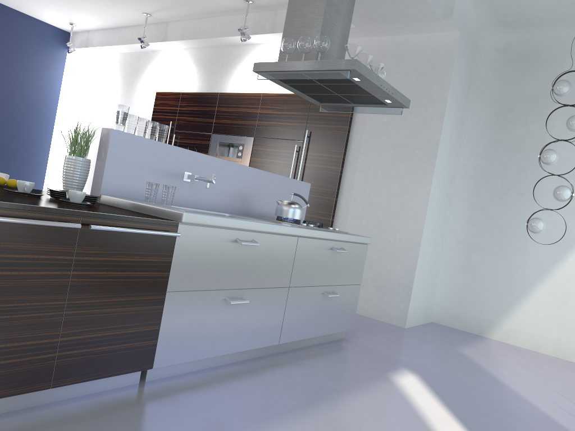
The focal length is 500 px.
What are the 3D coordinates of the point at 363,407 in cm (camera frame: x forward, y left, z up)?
(279, -43, -108)

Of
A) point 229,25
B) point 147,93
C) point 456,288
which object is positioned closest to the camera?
point 456,288

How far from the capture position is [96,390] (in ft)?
7.73

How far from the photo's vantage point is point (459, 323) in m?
5.82

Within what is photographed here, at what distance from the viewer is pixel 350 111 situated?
14.6 feet

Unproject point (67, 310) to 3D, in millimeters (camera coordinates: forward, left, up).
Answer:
(2104, 929, -400)

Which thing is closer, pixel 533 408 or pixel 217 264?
pixel 217 264

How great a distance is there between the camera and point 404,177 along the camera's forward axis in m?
5.47

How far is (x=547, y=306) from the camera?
5320 mm

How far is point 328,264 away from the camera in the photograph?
381 cm

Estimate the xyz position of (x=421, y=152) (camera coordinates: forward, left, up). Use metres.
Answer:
(5.38, -1.45, 0.68)

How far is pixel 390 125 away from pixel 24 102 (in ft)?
21.5

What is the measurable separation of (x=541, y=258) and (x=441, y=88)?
6.98ft

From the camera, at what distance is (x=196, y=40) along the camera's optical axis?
7.20 m

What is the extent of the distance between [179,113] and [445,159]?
408 cm

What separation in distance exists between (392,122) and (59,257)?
433cm

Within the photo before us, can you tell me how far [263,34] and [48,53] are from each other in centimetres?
466

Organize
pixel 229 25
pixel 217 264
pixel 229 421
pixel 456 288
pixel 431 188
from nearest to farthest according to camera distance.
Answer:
1. pixel 229 421
2. pixel 217 264
3. pixel 431 188
4. pixel 456 288
5. pixel 229 25

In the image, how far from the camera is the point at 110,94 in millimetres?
8758

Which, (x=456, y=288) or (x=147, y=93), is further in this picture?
(x=147, y=93)

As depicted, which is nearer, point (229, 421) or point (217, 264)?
point (229, 421)

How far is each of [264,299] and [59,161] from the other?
25.2 ft

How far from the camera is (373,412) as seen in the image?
9.01 ft
